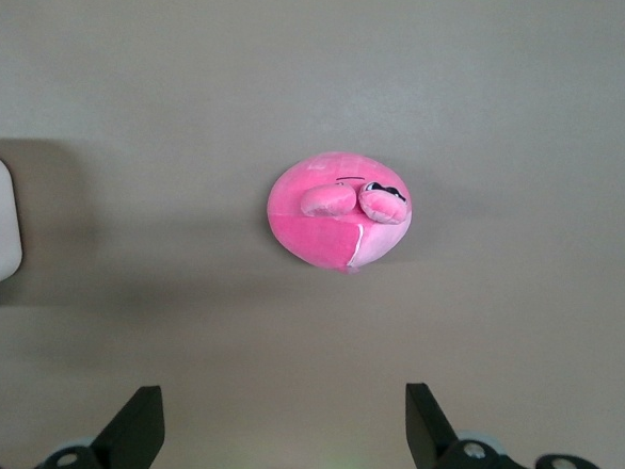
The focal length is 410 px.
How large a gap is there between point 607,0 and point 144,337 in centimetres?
83.7

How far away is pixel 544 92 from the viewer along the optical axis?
0.590m

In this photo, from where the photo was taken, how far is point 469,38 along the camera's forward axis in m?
0.578

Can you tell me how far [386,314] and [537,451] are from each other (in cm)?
36.5

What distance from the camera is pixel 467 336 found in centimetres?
65.8

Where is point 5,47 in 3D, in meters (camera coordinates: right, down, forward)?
(-0.432, -0.263, 0.581)

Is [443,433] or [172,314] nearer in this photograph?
[443,433]

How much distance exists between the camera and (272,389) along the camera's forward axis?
0.676 metres

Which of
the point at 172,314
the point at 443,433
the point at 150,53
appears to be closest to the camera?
the point at 443,433

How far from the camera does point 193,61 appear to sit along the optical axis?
58.5 centimetres

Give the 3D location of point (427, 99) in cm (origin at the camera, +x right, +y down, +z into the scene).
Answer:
(16.4, -19.3, 59.3)

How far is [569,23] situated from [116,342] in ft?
2.707

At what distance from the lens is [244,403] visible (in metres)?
0.681

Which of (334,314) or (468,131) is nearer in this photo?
(468,131)

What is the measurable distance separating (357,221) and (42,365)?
22.99 inches

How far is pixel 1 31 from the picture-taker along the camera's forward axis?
577mm

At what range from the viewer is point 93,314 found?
654 mm

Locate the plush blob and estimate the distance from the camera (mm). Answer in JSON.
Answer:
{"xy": [324, 225], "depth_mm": 484}
